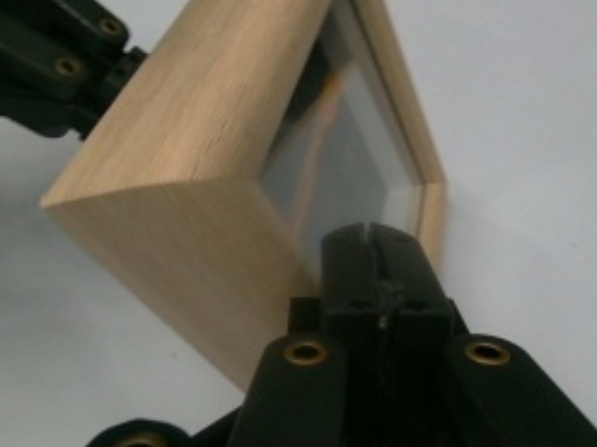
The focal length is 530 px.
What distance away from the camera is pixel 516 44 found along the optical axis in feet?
0.993

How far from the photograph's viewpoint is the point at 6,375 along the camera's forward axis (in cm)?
18.7

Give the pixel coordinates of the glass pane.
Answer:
[346, 167]

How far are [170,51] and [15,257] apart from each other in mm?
163

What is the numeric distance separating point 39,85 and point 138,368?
0.347 feet

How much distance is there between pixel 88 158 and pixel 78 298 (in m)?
0.120

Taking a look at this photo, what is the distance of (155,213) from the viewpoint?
0.308ft

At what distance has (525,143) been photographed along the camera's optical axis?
9.80 inches

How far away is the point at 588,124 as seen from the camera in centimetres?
25.5

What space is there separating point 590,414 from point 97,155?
16.5cm

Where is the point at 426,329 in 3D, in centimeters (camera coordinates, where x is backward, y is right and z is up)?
(-7.5, 1.9, -1.5)

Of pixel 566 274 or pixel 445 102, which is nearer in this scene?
pixel 566 274

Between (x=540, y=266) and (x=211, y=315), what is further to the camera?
(x=540, y=266)

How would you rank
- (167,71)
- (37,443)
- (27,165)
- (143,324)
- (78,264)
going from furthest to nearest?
(27,165) > (78,264) > (143,324) > (37,443) > (167,71)

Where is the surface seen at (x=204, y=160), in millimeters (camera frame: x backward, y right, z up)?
(-90, -16, 11)

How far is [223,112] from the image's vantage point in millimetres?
96

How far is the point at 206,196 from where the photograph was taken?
9.1cm

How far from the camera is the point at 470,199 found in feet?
0.749
